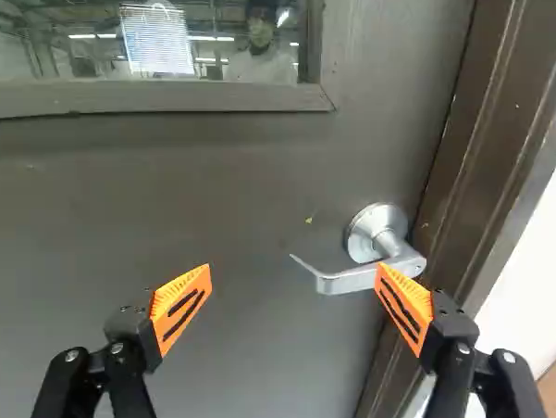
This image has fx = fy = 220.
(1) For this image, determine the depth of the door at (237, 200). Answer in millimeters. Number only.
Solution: 217
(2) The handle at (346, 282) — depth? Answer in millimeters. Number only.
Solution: 206
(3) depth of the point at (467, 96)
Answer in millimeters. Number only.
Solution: 212
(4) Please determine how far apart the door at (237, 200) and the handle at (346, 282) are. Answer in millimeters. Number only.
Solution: 131
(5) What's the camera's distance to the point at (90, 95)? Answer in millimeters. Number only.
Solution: 155
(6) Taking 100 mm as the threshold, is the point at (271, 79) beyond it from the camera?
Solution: Yes
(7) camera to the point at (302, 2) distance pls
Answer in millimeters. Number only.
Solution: 177
